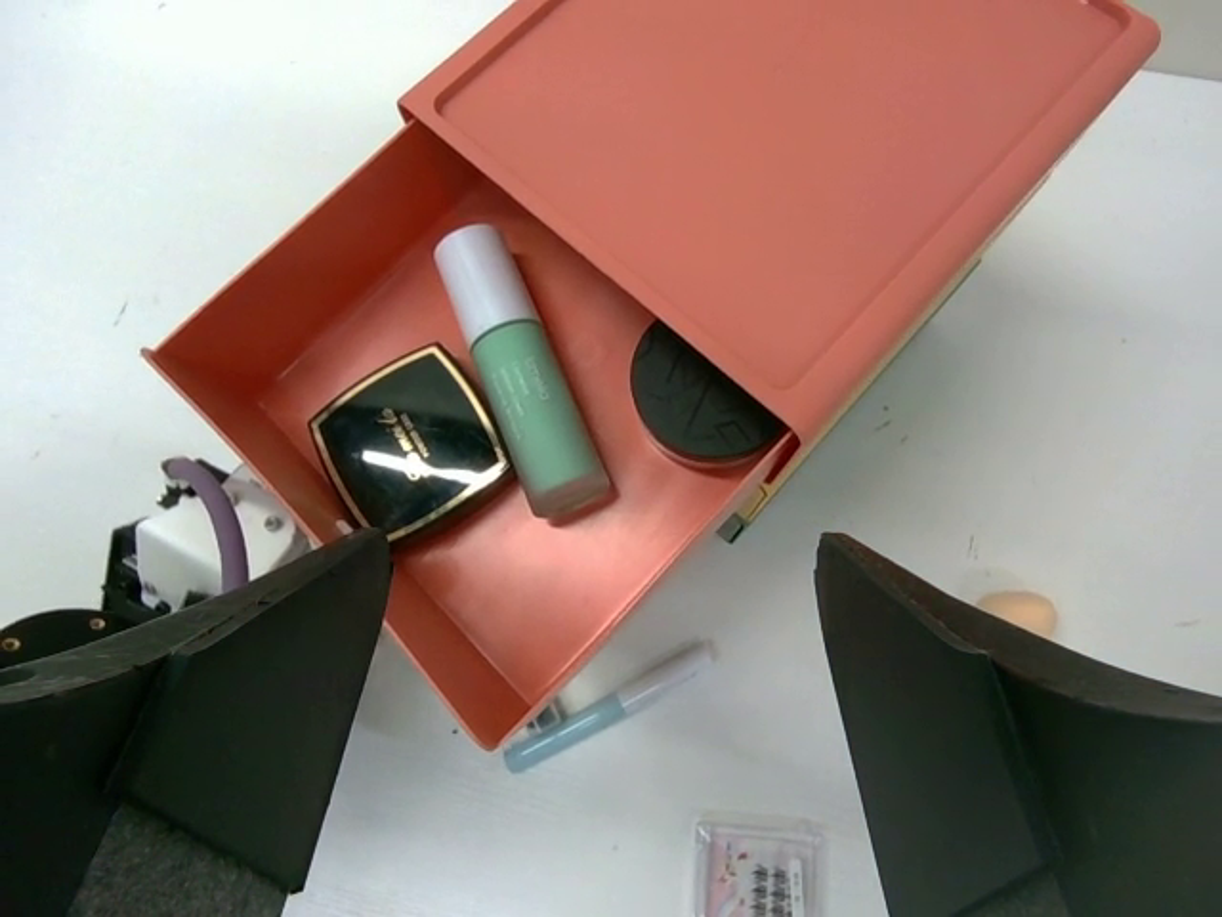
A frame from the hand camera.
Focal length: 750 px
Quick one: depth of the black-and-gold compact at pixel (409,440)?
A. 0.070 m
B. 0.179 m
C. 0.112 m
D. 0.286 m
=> D
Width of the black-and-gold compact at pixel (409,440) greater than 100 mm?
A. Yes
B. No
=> B
